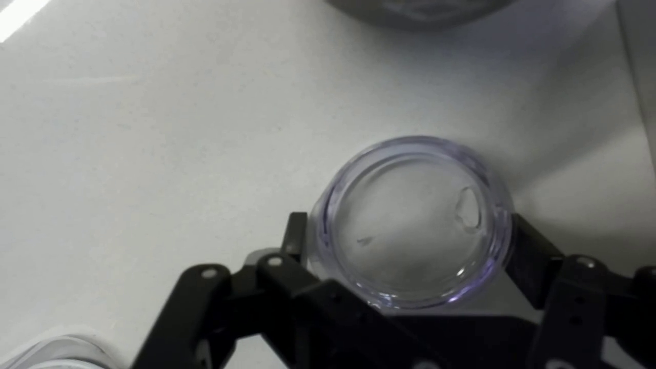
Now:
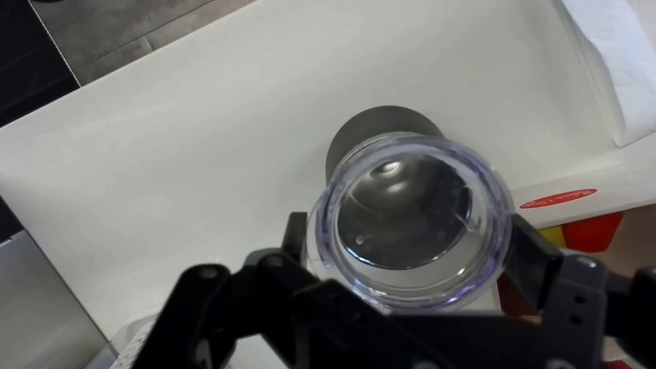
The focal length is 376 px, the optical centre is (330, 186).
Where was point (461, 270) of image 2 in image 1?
moved
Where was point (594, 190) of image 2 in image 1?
out of view
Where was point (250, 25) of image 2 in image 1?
out of view
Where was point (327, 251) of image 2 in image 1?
moved
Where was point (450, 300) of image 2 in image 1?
moved
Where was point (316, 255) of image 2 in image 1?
moved
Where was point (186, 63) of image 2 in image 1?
out of view
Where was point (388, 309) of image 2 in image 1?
moved
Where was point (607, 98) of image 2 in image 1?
out of view
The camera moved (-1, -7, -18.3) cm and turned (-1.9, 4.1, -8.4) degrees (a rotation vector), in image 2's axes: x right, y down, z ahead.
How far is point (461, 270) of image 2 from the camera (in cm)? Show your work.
Same point in image 1: it moved, so can't triangulate
Depth by eye ~ 16.1 cm
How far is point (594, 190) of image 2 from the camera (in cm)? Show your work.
Same point in image 1: out of view, so can't triangulate
Depth by eye ~ 27.5 cm
